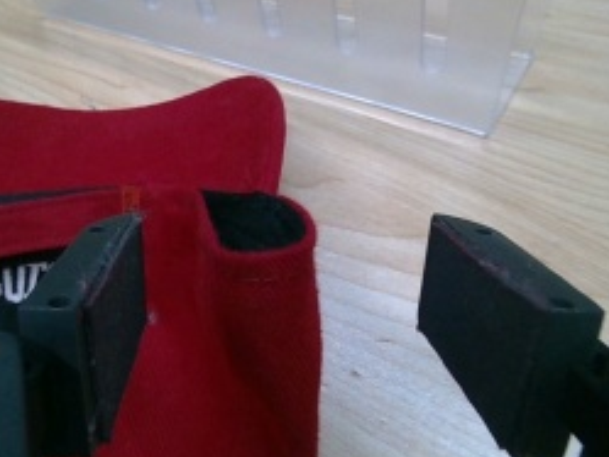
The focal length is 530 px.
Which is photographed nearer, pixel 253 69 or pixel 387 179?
pixel 387 179

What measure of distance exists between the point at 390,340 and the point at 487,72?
11.3cm

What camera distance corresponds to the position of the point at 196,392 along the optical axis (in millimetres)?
162

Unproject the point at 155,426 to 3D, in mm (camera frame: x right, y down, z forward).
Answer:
(-46, 60, 157)

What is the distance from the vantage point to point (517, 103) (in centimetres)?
25.4

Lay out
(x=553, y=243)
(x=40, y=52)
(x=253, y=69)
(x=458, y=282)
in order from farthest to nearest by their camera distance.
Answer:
(x=40, y=52)
(x=253, y=69)
(x=553, y=243)
(x=458, y=282)

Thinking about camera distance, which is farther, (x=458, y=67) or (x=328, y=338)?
(x=458, y=67)

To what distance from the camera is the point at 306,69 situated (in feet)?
0.859

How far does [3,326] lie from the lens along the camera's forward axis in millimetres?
182

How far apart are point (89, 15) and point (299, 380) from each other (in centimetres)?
29.2

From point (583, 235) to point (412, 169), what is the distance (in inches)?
2.65

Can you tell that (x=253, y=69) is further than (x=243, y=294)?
Yes

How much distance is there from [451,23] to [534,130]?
6.5 cm

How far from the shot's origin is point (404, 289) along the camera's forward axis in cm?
19.5

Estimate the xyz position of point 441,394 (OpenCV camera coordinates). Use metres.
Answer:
(0.042, 0.052, 0.171)

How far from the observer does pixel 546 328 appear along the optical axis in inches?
2.94

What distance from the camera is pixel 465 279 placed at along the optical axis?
92mm

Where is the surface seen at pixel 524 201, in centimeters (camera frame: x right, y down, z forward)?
(8.5, -1.0, 21.8)

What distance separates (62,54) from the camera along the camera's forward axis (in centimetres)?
30.5

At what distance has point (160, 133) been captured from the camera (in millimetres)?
236

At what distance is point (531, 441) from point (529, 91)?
0.705ft

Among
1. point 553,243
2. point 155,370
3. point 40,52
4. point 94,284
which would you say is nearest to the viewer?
point 94,284

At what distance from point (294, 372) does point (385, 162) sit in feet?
0.473
